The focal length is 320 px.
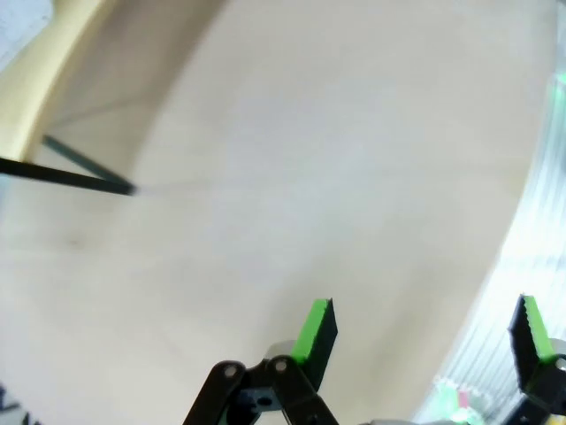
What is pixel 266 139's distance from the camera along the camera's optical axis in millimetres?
295

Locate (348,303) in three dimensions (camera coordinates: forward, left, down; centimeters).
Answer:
(29.9, -5.7, 7.2)

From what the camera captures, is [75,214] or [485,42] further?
[485,42]

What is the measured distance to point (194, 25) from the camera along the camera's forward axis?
29.0cm

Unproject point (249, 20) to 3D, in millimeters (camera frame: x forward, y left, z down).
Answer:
(302, 44, -232)

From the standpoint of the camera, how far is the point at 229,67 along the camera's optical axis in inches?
11.57

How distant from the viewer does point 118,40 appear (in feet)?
0.90

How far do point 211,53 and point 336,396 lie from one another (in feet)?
1.22

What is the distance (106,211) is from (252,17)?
0.26 metres

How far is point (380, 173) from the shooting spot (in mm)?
316

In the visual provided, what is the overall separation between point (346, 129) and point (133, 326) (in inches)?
11.05

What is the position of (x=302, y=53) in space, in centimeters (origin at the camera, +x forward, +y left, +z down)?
(31.0, -1.4, -18.9)

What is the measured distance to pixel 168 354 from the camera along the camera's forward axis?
0.860ft

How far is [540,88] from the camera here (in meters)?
0.39

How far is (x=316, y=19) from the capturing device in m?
0.32

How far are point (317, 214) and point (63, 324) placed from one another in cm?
27.0

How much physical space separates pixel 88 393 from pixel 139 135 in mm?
258

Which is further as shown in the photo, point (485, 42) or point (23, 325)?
point (485, 42)

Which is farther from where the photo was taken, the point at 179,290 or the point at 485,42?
the point at 485,42

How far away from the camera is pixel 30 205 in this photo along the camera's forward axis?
0.802ft

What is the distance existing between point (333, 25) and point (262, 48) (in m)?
0.10
